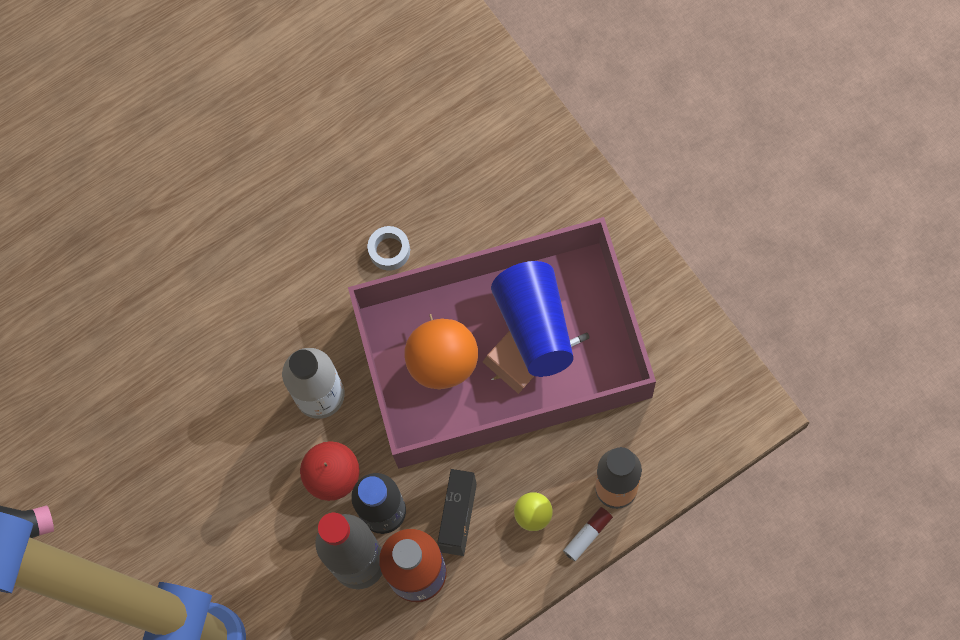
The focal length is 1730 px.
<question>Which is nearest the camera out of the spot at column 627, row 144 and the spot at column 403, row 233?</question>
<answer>It looks like the spot at column 403, row 233 is nearer.</answer>
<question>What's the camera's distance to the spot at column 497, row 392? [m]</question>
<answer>1.98 meters from the camera.</answer>
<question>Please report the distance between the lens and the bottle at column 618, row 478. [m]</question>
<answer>It's roughly 1.82 meters from the lens.</answer>
